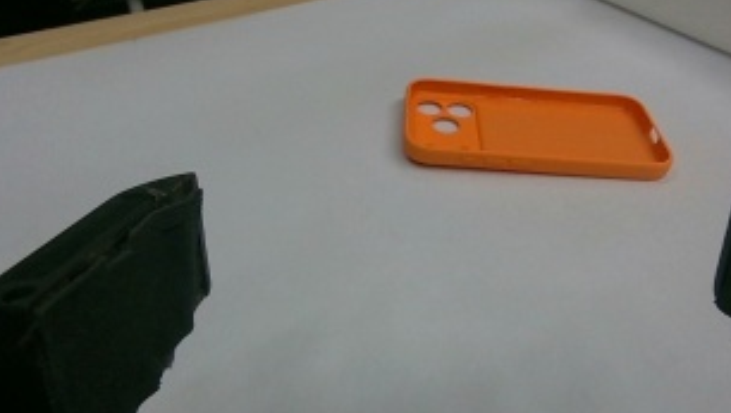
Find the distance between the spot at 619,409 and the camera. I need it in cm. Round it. 18cm
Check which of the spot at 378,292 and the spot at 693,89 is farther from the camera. The spot at 693,89
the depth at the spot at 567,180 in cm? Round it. 28cm
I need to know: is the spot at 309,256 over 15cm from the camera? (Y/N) Y
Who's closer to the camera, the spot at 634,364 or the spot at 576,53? The spot at 634,364
